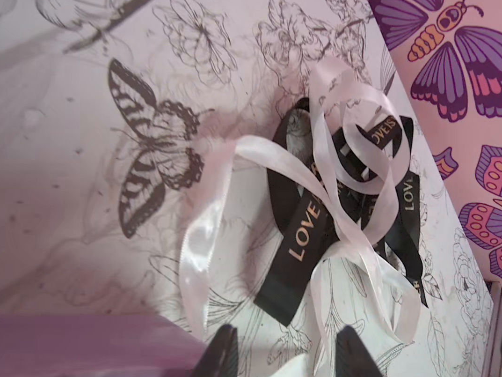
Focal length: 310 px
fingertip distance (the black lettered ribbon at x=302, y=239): 11.2 centimetres
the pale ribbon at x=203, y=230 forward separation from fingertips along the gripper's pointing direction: 8.4 centimetres
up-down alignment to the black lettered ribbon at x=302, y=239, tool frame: down 4.6 centimetres
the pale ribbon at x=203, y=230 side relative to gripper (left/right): left
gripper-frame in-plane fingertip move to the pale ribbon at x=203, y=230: left 5.0 centimetres; down 2.5 centimetres
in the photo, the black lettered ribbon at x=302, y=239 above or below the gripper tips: above
